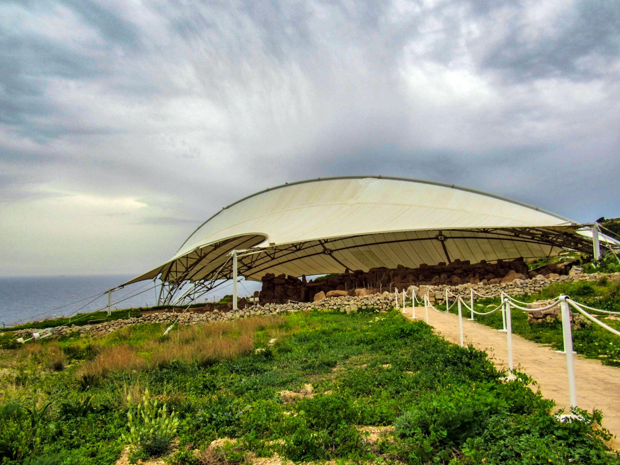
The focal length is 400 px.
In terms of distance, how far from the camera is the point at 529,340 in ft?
29.2

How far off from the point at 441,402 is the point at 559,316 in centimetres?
725

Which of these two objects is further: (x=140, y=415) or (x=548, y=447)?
(x=140, y=415)

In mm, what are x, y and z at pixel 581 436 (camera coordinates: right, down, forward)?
(2441, 1836, 3565)

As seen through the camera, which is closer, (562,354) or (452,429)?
(452,429)

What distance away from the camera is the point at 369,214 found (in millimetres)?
20941

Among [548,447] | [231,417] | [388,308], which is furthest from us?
[388,308]

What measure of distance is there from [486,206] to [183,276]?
2032 cm

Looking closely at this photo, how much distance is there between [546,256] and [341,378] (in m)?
24.5

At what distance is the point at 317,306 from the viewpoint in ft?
57.2

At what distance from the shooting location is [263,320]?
593 inches

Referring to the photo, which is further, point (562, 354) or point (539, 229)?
point (539, 229)

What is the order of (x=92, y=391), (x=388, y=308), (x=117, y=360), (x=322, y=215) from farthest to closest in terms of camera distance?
(x=322, y=215), (x=388, y=308), (x=117, y=360), (x=92, y=391)

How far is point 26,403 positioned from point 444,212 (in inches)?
724

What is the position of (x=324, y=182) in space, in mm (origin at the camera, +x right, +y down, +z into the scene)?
(926, -3191, 25711)

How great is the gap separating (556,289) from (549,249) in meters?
13.2

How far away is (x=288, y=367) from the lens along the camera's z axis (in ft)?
25.9

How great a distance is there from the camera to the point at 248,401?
5758mm

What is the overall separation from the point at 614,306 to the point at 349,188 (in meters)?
15.7

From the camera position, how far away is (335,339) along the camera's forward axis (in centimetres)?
1036

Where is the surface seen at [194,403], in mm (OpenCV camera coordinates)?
(-1610, 2377, 5578)

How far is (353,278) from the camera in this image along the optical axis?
80.1 ft

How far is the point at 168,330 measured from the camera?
15.3 meters
